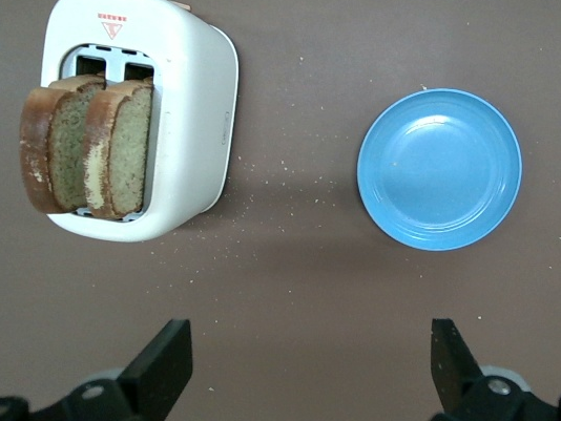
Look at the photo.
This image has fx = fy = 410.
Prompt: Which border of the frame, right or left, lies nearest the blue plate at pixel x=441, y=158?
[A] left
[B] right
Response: B

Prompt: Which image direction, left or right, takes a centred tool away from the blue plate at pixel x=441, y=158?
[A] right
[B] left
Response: B

